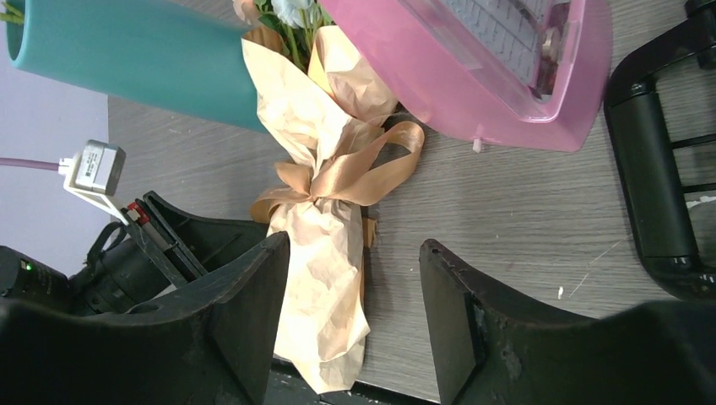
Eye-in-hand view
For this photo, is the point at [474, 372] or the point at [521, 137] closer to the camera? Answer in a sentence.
Depth-wise, of the point at [474, 372] and the point at [521, 137], the nearer is the point at [474, 372].
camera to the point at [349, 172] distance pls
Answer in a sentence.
From the viewpoint of this photo, the point at [349, 172] is 0.252 m away.
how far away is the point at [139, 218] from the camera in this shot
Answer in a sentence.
The distance from the camera to the point at [139, 218] is 0.302 m.
